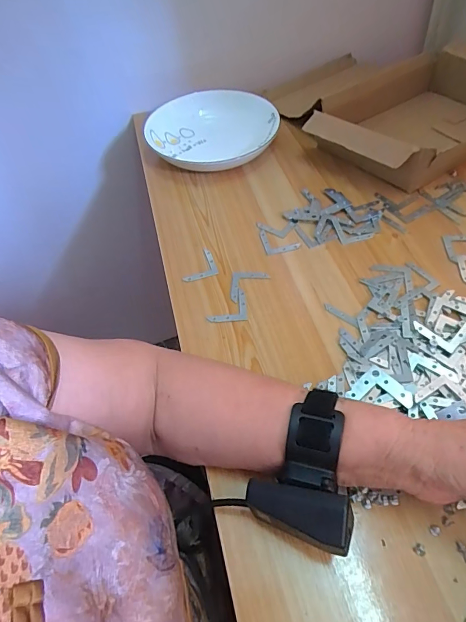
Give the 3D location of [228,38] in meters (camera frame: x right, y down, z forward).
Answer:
(-0.007, -0.436, 0.630)

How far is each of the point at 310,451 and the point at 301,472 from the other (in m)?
0.019

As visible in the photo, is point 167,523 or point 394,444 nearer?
point 167,523

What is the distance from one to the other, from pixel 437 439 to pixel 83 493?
0.671 feet

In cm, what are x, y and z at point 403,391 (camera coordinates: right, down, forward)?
(14.6, 6.9, 33.8)

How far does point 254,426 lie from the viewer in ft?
0.906

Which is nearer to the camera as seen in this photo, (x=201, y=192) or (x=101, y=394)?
(x=101, y=394)

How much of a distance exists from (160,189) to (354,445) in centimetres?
42.0

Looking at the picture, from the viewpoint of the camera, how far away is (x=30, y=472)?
173 mm

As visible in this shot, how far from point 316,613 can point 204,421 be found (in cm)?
14.7

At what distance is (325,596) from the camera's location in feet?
0.880

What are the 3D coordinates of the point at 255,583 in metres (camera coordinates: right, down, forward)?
(0.016, 0.192, 0.277)

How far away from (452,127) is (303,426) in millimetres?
608

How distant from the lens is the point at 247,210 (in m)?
0.516

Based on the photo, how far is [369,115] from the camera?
2.141 ft

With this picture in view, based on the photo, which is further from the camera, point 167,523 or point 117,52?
point 117,52

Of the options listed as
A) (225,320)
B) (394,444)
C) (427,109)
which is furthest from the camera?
(427,109)

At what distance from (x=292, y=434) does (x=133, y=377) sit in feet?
0.397

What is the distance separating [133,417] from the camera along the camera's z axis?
0.913 feet

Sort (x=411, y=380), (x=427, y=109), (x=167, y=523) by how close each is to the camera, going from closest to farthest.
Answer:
(x=167, y=523), (x=411, y=380), (x=427, y=109)

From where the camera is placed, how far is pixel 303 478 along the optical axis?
0.878ft

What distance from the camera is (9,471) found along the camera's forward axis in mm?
168

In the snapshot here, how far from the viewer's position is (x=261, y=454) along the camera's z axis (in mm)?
279
